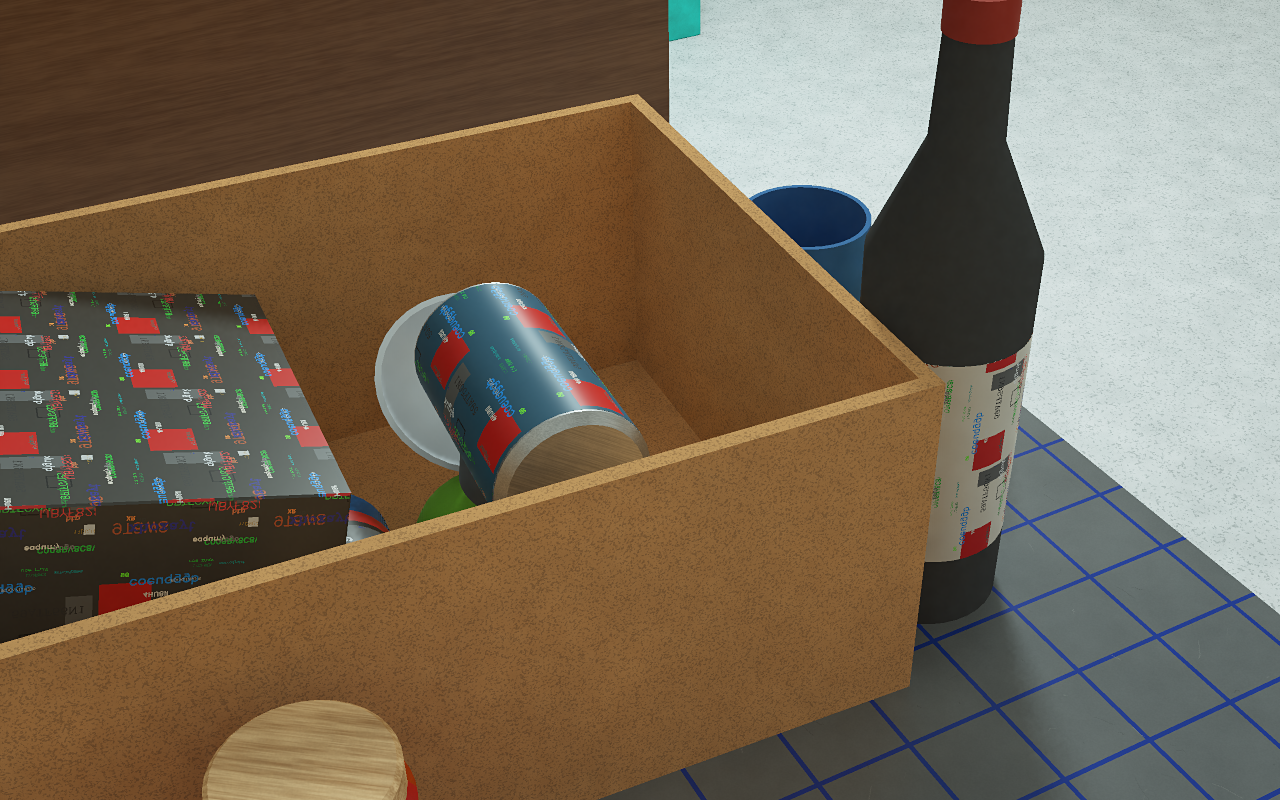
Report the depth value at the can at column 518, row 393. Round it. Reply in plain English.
Its depth is about 0.60 m.
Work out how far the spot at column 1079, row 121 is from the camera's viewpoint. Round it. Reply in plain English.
2.81 m, roughly.
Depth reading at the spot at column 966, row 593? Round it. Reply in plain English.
The spot at column 966, row 593 sits about 0.72 m away.
